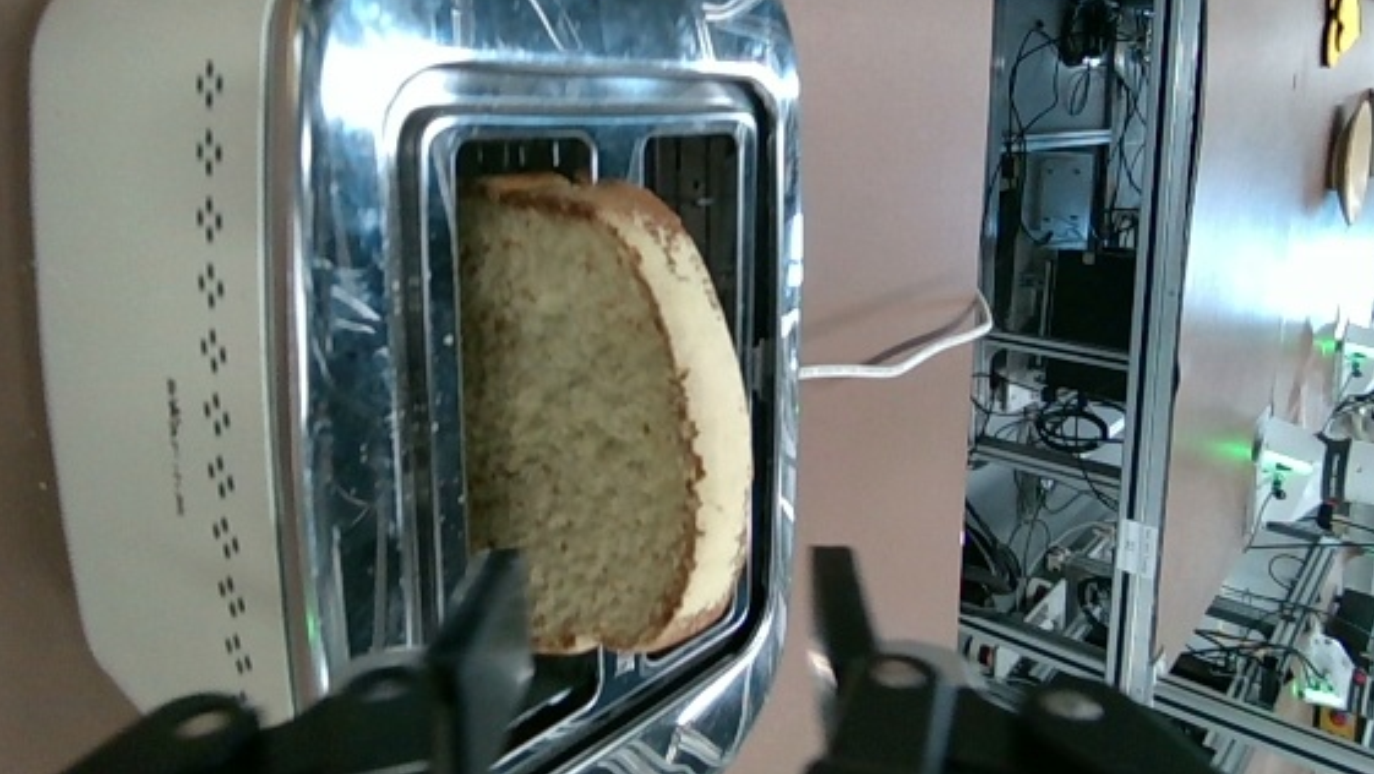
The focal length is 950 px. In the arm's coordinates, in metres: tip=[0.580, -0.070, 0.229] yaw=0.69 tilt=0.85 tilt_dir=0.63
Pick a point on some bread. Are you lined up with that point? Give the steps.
Bread: at (591, 417)
Where the gripper would land, going straight down: (470, 503)
Offset right in the picture ≈ 0.014 m
Offset up in the picture ≈ 0.021 m
Picture right, in the arm's axes = (cos(yaw), sin(yaw)) = (cos(0.69), sin(0.69)) = (0.771, 0.637)
Picture up, in the arm's axes = (-sin(yaw), cos(yaw)) = (-0.637, 0.771)
Move = offset right × picture right + offset up × picture up = 0.014 × (0.771, 0.637) + 0.021 × (-0.637, 0.771) = (-0.003, 0.025) m
New position = tip + move = (0.580, -0.070) + (-0.003, 0.025) = (0.577, -0.045) m
Length of the move = √((-0.003)² + 0.025²) = 0.025 m
Lined up (within 0.02 m)? 0.025 ≥ 0.02, so no
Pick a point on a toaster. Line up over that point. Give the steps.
Toaster: at (175, 319)
Where the gripper would land, going straight down: (470, 503)
Offset right in the picture ≈ -0.037 m
Offset up in the picture ≈ 0.040 m
Picture right, in the arm's axes = (cos(yaw), sin(yaw)) = (cos(0.69), sin(0.69)) = (0.771, 0.637)
Picture up, in the arm's axes = (-sin(yaw), cos(yaw)) = (-0.637, 0.771)
Move = offset right × picture right + offset up × picture up = -0.037 × (0.771, 0.637) + 0.040 × (-0.637, 0.771) = (-0.054, 0.007) m
New position = tip + move = (0.580, -0.070) + (-0.054, 0.007) = (0.526, -0.063) m
Length of the move = √((-0.054)² + 0.007²) = 0.054 m
Already lined up (within 0.02 m)? 0.054 ≥ 0.02, so no
